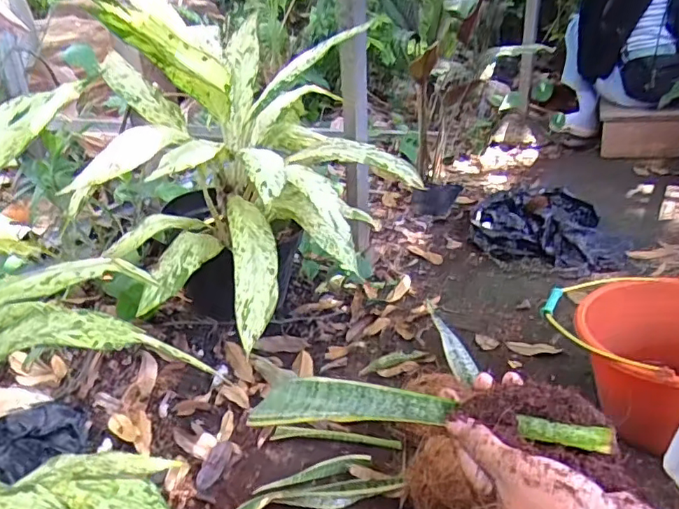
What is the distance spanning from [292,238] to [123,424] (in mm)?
479

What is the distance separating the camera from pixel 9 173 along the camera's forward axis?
1844mm

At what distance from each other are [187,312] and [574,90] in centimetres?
175.0

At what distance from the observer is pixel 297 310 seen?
1.249 m

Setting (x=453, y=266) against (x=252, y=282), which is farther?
(x=453, y=266)

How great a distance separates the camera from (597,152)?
1.928 metres

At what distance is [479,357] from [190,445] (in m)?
0.570

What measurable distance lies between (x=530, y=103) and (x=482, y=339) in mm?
1254

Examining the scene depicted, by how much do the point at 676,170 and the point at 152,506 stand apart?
178.4 cm

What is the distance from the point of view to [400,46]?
1425 millimetres

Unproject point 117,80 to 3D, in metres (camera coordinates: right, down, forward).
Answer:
(-0.376, -0.296, 0.939)

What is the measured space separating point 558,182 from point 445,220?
16.78 inches

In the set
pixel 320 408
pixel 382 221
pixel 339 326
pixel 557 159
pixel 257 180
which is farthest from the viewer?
pixel 557 159

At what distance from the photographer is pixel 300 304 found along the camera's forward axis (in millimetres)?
1265

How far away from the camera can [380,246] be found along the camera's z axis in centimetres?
148.7

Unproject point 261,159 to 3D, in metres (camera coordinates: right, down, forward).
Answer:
(-0.120, -0.147, 0.853)

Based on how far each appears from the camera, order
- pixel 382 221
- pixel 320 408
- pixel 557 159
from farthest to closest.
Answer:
pixel 557 159
pixel 382 221
pixel 320 408

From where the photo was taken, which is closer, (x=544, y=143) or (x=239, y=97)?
(x=239, y=97)

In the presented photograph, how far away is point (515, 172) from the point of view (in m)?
1.905

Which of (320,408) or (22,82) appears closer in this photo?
(320,408)

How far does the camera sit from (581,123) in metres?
2.103

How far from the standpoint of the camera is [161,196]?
1383mm

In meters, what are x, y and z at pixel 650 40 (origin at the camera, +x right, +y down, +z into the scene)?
(0.992, -0.682, 1.764)
